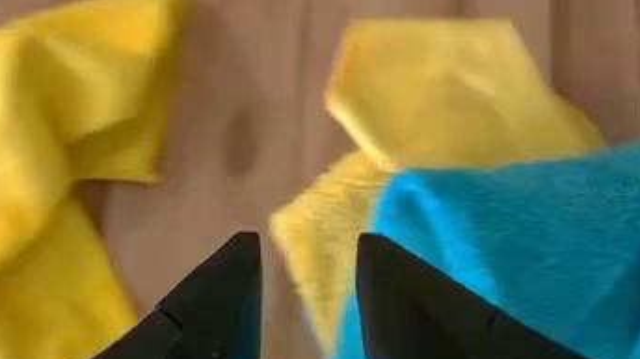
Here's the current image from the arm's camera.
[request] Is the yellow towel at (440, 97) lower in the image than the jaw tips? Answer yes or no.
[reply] No.
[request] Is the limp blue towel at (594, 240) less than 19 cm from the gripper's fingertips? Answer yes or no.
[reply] Yes
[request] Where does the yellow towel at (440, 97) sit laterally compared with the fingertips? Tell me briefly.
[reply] 6.7 cm to the right, roughly.
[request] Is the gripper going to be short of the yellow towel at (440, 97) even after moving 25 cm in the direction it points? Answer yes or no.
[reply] No
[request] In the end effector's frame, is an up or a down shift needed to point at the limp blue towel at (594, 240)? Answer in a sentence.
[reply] Move the gripper down.
